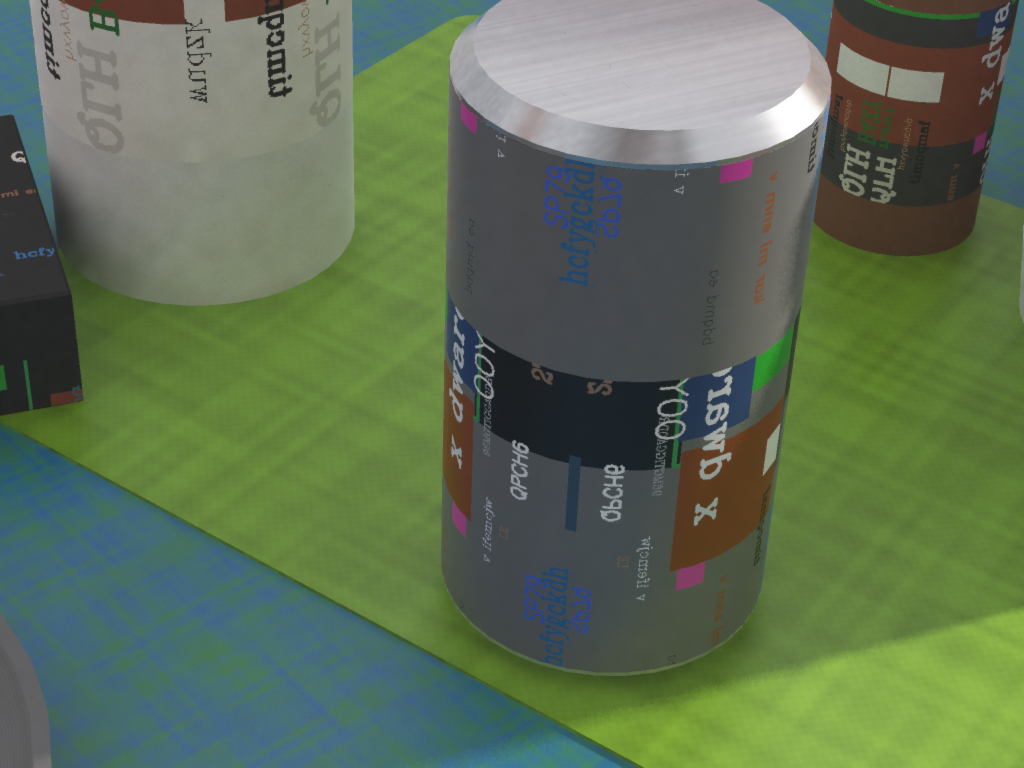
How far from the camera would you say the spot at pixel column 2, row 652 is? Reply in plain English.
Answer: Somewhere near 14.8 inches.
Along the viewing direction, how far away is the spot at pixel column 706, row 604? Reply in plain English.
Answer: About 15.6 inches from the camera.
The can at pixel column 621, row 319 is how far from the camera? Reply in plain English.
Answer: Somewhere near 13.8 inches.
How big is the depth gap between the spot at pixel column 225, row 148 and the spot at pixel column 743, row 582? Reply in plain English.
Answer: 3.0 inches behind.
Check if the spot at pixel column 215, row 504 is closer to camera than the spot at pixel column 817, row 25. Write 1 for yes and 0 for no.
Answer: 1
Estimate depth: the spot at pixel column 672, row 637. Reply in plain English.
Answer: I'd say 15.7 inches.
Estimate how far the can at pixel column 621, row 319 lies from the spot at pixel column 743, row 582 in the physical scene. Reply in plain English.
Answer: My estimate is 3.0 inches.
